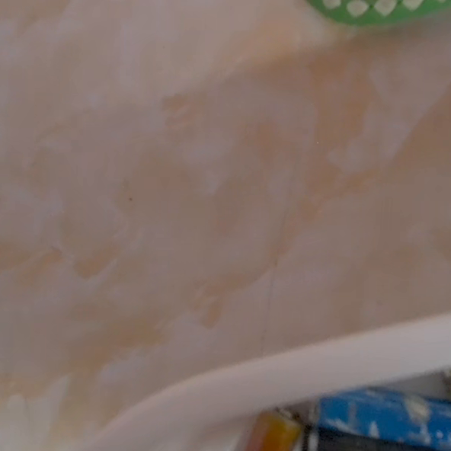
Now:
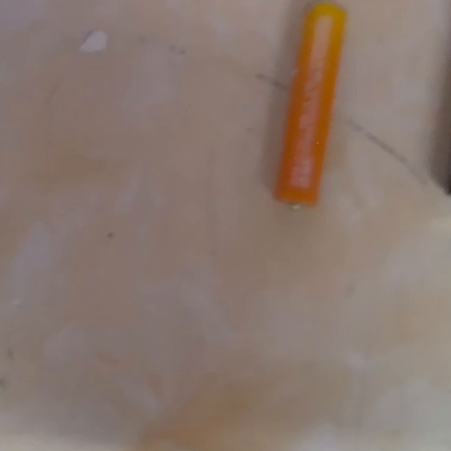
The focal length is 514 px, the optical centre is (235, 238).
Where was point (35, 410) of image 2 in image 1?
out of view
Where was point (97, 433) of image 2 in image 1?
out of view
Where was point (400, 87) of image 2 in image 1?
out of view
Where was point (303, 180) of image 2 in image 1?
out of view
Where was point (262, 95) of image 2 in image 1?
out of view
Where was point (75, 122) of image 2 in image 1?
out of view
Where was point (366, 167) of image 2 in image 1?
out of view
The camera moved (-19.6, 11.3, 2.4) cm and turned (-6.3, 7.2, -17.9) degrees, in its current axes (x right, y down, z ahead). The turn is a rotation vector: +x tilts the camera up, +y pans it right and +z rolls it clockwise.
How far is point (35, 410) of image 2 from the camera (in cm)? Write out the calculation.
In image 1: out of view, so can't triangulate
Estimated depth ≈ 13.2 cm
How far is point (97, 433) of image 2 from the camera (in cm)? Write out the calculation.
In image 1: out of view, so can't triangulate
Estimated depth ≈ 13.2 cm
